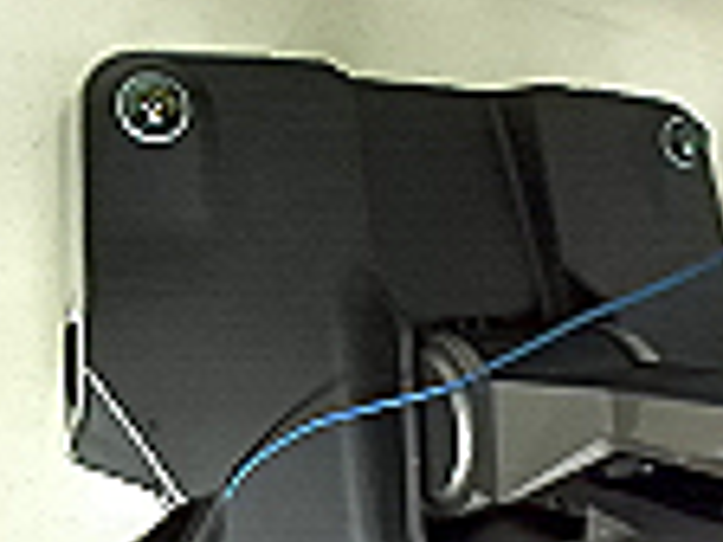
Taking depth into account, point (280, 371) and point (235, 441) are six centimetres apart.
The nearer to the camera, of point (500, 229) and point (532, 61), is point (500, 229).
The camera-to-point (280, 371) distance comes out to forty-three centimetres.
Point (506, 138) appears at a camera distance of sixty-one centimetres.
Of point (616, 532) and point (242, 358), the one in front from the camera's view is point (616, 532).
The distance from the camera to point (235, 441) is forty centimetres.
